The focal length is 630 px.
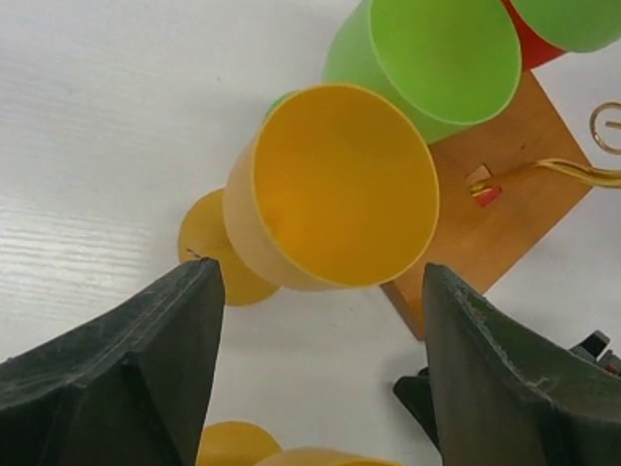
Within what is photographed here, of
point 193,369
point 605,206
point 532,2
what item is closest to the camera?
point 193,369

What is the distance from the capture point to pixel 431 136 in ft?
0.948

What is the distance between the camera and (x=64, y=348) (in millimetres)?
94

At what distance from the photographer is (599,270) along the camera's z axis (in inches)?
19.93

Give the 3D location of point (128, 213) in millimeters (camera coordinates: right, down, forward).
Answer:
(-109, -12, 380)

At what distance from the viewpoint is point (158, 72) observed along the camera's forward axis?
40.0cm

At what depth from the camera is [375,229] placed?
0.282 metres

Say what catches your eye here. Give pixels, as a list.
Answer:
- orange glasses [336,189]

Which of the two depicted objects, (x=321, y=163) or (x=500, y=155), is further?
(x=500, y=155)

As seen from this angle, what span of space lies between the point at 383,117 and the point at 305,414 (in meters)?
0.214

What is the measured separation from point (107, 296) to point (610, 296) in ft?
1.280

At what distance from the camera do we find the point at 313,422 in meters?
0.400

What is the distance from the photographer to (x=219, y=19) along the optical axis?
1.379ft

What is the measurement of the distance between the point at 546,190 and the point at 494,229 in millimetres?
63

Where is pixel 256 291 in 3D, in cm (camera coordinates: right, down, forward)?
(-3.4, 3.6, 39.9)

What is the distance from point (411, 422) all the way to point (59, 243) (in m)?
0.251

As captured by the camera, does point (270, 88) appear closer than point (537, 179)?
Yes

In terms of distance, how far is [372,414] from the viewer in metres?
0.415
